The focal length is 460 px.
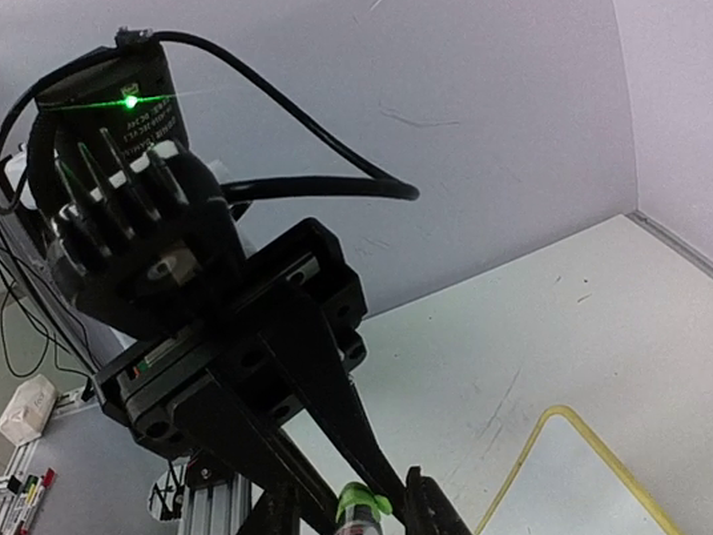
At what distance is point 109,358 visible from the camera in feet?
2.48

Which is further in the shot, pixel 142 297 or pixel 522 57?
pixel 522 57

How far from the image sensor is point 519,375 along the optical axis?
546 mm

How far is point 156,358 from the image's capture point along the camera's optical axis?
5.39 inches

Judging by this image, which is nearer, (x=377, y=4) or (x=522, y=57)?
(x=377, y=4)

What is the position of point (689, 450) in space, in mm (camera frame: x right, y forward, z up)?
(347, 362, -189)

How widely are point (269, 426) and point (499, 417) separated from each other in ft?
1.45

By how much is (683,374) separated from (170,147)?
1.876 feet

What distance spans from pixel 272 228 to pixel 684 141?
0.65m

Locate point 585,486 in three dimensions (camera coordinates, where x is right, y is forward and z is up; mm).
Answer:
(141, 235, -133)

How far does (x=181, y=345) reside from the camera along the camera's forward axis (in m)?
0.14

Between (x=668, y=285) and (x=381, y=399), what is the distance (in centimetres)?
44.6

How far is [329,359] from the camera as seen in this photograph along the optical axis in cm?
14.0

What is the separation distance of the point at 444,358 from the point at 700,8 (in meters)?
0.60

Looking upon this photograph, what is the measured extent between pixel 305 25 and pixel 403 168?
25.2 centimetres

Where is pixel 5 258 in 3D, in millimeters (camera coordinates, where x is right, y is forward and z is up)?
(-584, 609, 15)

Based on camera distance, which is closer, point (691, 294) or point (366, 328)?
point (691, 294)

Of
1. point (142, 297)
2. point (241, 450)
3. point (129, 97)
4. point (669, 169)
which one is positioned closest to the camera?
point (142, 297)

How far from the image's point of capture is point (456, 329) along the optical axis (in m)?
0.66

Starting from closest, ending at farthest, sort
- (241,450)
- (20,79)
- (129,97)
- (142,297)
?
(142,297)
(241,450)
(129,97)
(20,79)

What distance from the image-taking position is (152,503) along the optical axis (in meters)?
0.54

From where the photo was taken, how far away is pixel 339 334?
0.601ft

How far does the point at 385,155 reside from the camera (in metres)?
0.66
